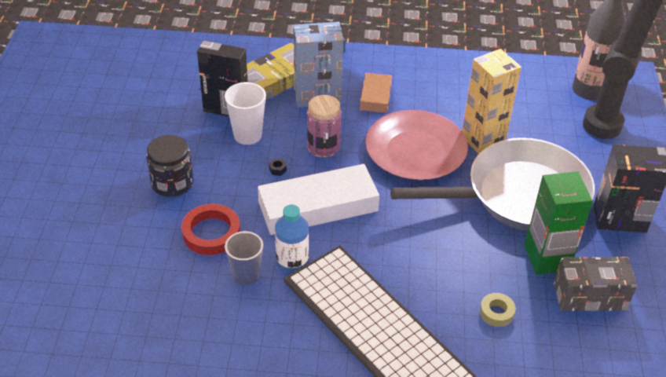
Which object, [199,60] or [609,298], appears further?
[199,60]

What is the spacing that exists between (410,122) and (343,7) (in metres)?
2.063

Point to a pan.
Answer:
[508, 178]

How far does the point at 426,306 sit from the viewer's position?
5.323 ft

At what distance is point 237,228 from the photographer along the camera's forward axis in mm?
1712

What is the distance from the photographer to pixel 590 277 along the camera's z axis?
1582 mm

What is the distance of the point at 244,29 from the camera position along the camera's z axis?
148.97 inches

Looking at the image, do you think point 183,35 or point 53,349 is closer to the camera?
point 53,349

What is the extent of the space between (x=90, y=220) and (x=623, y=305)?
0.996m

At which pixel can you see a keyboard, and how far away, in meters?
(371, 320), 1.582 meters

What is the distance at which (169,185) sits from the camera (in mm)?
1768

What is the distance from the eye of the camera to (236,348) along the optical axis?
155.3 cm

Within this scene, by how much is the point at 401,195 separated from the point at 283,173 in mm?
266

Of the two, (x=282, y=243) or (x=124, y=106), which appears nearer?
(x=282, y=243)

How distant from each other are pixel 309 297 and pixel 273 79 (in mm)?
584

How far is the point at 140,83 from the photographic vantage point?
2.040 m

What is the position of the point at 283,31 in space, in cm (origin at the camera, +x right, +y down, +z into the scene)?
(-20.6, -65.1, 378.1)

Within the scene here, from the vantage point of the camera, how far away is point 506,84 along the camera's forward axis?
1789 mm

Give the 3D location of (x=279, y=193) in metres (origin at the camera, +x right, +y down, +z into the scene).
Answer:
(-0.103, 0.010, 1.747)
